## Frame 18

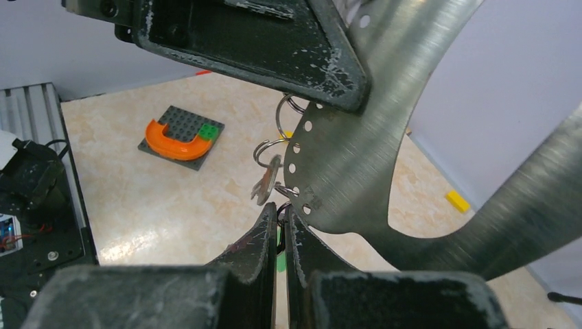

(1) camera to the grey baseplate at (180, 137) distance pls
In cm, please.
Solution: roughly 60.3 centimeters
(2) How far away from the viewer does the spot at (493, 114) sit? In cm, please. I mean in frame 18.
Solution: roughly 59.1 centimeters
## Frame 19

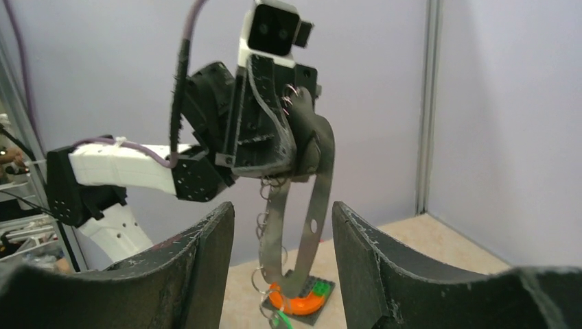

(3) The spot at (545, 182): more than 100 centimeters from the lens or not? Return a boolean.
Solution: false
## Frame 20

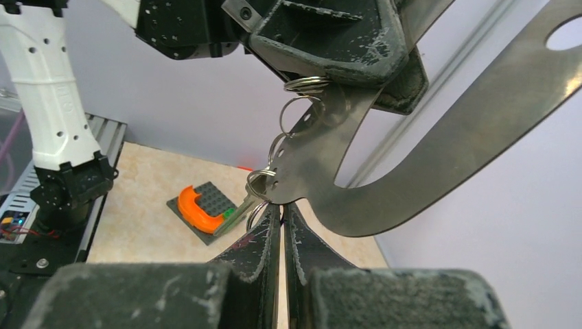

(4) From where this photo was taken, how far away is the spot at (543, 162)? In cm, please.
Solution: roughly 59.6 centimeters
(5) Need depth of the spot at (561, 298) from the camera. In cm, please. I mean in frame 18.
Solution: roughly 54.9 centimeters
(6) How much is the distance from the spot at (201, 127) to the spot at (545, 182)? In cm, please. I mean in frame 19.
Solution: roughly 72.4 centimeters
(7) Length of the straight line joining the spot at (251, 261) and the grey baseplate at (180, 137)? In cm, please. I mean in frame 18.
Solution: roughly 57.5 centimeters
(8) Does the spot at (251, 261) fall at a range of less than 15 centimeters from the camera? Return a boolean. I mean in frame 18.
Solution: true
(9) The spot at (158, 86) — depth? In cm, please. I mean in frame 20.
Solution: roughly 68.4 centimeters
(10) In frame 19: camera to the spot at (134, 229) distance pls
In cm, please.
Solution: roughly 49.0 centimeters
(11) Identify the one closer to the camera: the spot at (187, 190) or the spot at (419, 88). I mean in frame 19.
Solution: the spot at (187, 190)
